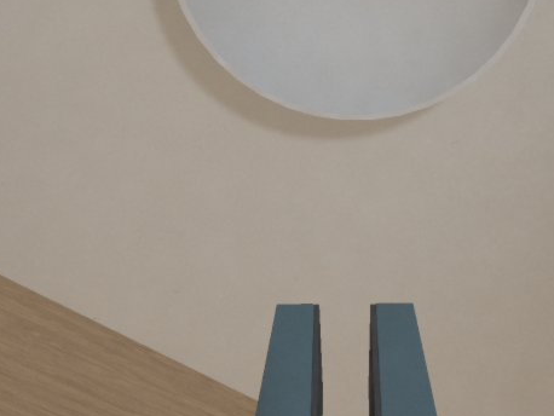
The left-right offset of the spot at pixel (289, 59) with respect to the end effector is 23 millimeters to the left.
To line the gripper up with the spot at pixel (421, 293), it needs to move 57 millimeters to the right.
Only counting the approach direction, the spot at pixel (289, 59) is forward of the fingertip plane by 255 millimeters.
